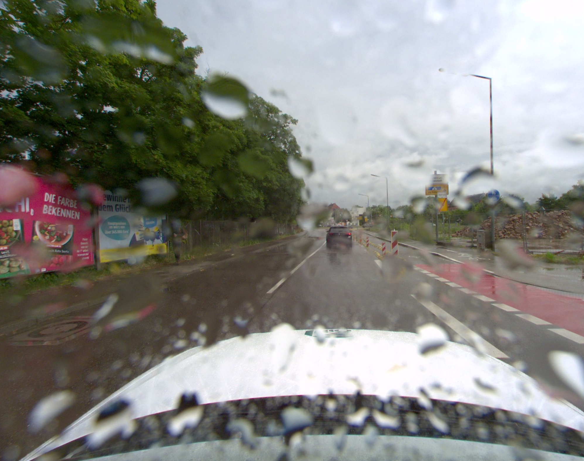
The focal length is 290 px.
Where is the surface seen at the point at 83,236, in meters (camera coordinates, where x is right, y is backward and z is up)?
(-6.48, -9.82, -0.16)

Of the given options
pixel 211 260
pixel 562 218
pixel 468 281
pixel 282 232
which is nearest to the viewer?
pixel 468 281

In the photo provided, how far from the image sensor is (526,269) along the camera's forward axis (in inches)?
332

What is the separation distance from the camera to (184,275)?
402 inches

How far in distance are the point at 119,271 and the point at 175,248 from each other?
2.26 meters

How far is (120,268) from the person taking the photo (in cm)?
1101

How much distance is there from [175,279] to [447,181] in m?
17.9

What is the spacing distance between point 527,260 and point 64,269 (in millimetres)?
16000

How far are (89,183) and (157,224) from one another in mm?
4399

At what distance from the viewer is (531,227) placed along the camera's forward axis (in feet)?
70.8

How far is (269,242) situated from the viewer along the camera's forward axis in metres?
29.3

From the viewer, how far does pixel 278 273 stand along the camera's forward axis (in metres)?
9.35

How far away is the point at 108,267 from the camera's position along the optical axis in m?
10.7

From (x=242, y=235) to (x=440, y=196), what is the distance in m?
14.3

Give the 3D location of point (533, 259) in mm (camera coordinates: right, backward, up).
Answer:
(9468, -10185, -1123)

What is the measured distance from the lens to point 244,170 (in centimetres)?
1901

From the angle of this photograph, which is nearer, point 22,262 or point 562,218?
point 22,262

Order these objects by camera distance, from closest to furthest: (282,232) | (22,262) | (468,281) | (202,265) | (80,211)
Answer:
(468,281)
(22,262)
(80,211)
(202,265)
(282,232)

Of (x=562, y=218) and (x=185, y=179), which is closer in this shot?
(x=185, y=179)

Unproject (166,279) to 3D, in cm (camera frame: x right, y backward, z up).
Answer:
(-379, -934, -147)

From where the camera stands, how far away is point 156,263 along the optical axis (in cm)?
1255

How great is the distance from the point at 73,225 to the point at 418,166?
18937 mm

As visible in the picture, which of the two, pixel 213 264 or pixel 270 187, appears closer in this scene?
pixel 213 264
